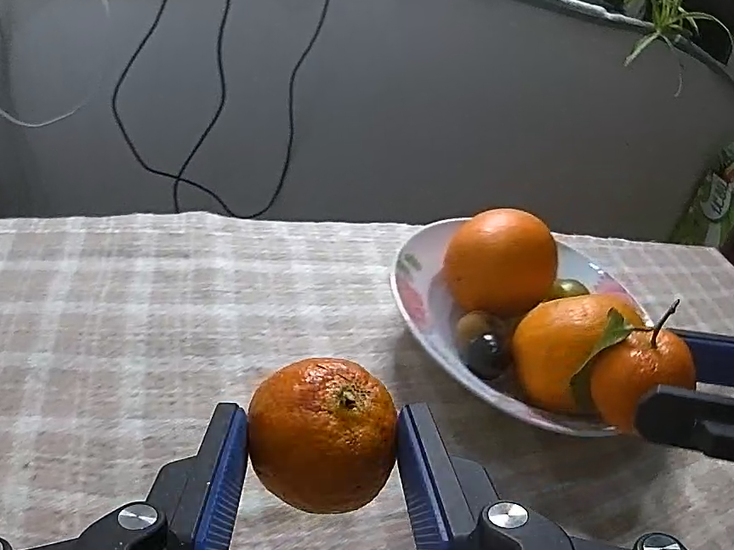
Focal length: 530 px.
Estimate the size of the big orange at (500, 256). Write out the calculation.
True span ≈ 6.0 cm
Edges: (492, 313), (508, 209)
Span in pixels = √((508 - 492)² + (313 - 209)²) = 105 px
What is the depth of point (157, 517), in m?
0.077
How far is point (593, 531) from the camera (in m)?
0.205
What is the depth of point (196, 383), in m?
0.244
